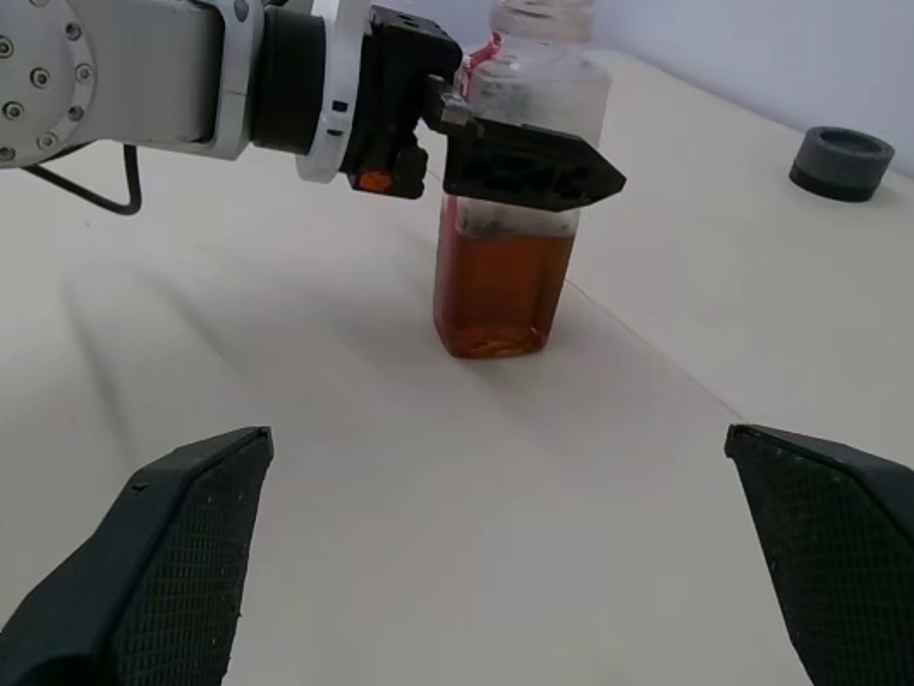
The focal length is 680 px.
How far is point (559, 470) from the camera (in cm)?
27.1
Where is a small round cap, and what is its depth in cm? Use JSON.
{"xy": [840, 162], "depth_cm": 51.9}
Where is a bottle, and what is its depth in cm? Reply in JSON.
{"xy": [504, 255], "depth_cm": 29.5}
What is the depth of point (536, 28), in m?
0.238
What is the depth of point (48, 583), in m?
0.062
